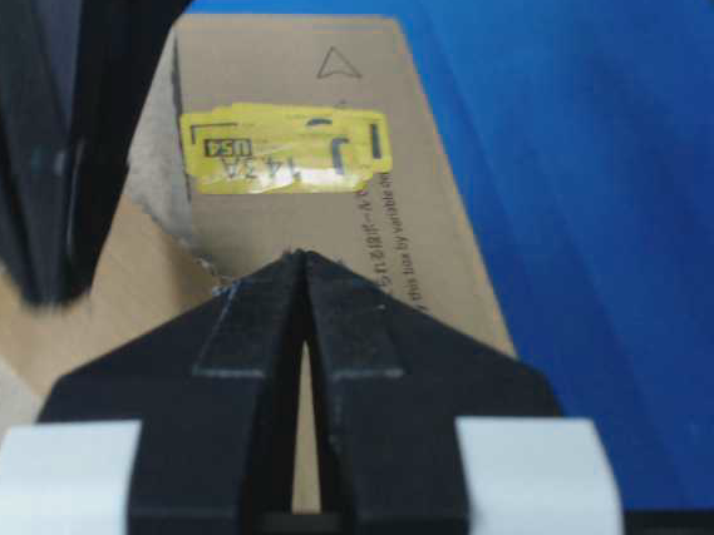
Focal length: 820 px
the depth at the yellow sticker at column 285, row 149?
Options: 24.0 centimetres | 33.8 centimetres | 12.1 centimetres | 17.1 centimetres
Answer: 24.0 centimetres
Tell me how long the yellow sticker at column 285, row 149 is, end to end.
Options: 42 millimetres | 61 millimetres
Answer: 61 millimetres
